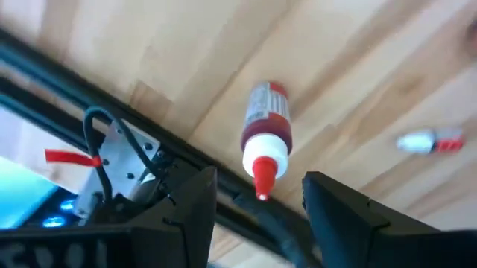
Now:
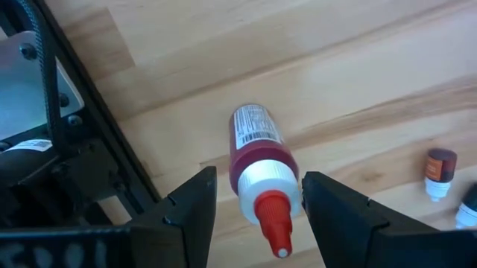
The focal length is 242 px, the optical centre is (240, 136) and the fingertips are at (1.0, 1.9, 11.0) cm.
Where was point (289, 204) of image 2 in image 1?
[276, 167]
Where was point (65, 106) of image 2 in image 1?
[151, 149]
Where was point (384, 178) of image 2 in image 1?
[427, 79]
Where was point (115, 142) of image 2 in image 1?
[190, 155]
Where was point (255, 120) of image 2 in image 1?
[255, 101]
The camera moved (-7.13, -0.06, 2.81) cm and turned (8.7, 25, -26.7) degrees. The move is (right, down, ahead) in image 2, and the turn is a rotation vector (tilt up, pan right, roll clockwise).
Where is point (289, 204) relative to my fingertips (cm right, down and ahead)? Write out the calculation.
In image 1: (276, 167)
Lens distortion: small
Without the rotation = (276, 167) rotated by (-8.7, -25, 26.7) degrees = (142, 195)
Parallax in x = 142 − 289 = -147 px
Pixels from centre = 142 − 240 = -98 px
Depth = (focal length × move right − pixels from centre × move ahead) ÷ parallax = (242 × (-7.13) − (-98) × 2.81) ÷ (-147) = (-1725.46 − (-275.38)) ÷ (-147) = -1450.08 ÷ (-147) = 9.9 cm
Right of the camera = (x − centre x) × depth ÷ focal length = (289 − 240) × 9.9 ÷ 242 = 2.0 cm
Down from the camera = (y − centre y) × depth ÷ focal length = (204 − 136) × 9.9 ÷ 242 = 2.8 cm
Offset = (right, down, depth) − fingertips = (2.0, 2.8, 9.9) − (1.0, 1.9, 11.0) = (1.0, 0.9, -1.1) cm
Between the fingers? yes
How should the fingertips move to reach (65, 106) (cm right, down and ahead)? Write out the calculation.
In image 1: (151, 149)
Lens distortion: small
Without the rotation = (151, 149) rotated by (-8.7, -25, 26.7) degrees = (-5, 110)
Parallax in x = -5 − 65 = -70 px
Pixels from centre = -5 − 240 = -245 px
Depth = (focal length × move right − pixels from centre × move ahead) ÷ parallax = (242 × (-7.13) − (-245) × 2.81) ÷ (-70) = (-1725.46 − (-688.45)) ÷ (-70) = -1037.01 ÷ (-70) = 14.8 cm
Right of the camera ≈ -10.9 cm
Down from the camera ≈ -1.9 cm
Offset = (right, down, depth) − fingertips = (-10.9, -1.9, 14.8) − (1.0, 1.9, 11.0) = (-11.9, -3.8, 3.8) cm
Between the fingers? no
